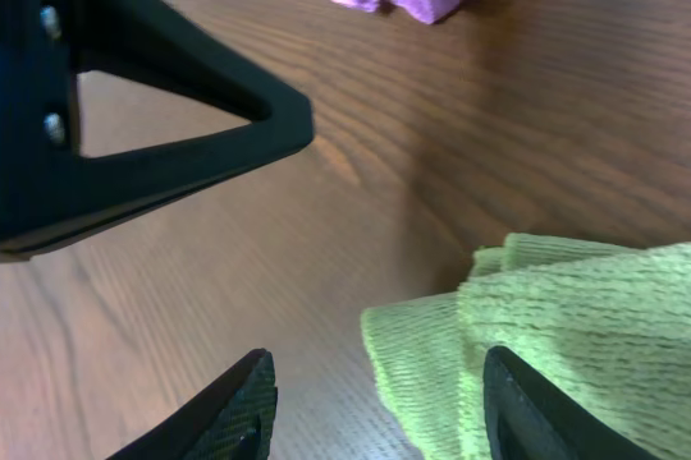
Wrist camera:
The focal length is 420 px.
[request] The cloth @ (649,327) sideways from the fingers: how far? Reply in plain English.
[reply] Measured left/right from the fingertips, the cloth @ (649,327) sits 9 cm right.
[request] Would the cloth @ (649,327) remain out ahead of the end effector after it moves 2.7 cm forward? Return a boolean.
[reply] True
